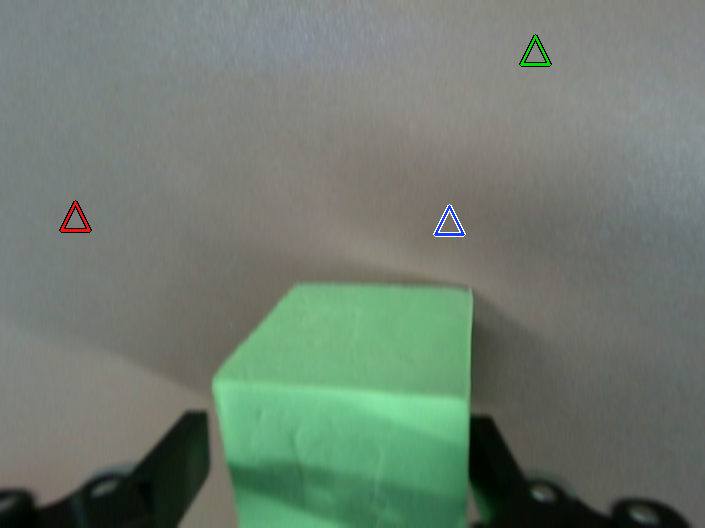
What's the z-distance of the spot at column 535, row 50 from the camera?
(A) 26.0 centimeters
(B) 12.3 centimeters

B

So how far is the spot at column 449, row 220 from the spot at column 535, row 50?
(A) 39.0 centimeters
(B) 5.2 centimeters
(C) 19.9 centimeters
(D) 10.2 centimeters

B

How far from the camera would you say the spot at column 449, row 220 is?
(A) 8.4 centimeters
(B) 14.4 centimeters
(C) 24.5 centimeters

B

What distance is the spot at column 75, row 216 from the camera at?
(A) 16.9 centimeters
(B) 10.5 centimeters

A

